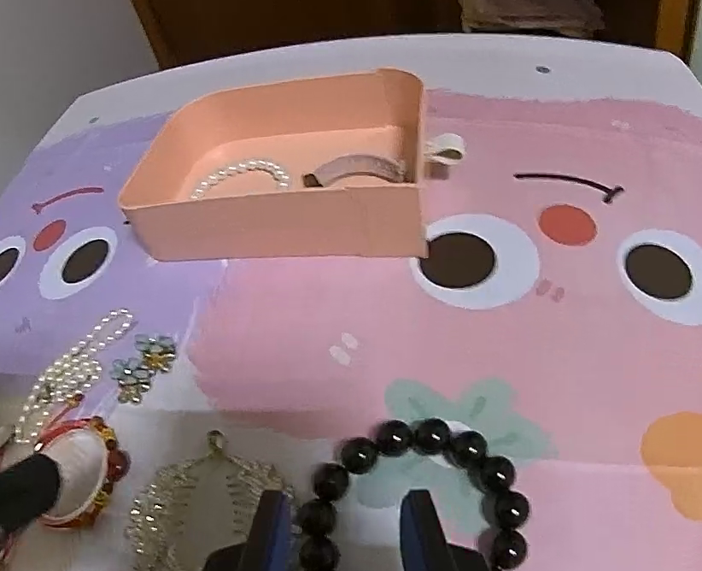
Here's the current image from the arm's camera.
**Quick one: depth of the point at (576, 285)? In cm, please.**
Around 24.7 centimetres.

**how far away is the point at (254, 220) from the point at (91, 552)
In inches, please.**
7.2 inches or so.

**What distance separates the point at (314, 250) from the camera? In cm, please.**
The camera is 28.3 centimetres from the point at (314, 250).

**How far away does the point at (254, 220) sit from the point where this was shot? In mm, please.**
It's about 271 millimetres away.

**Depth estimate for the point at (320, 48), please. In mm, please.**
It's roughly 476 millimetres from the lens.

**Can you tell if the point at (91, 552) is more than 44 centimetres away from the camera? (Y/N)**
N

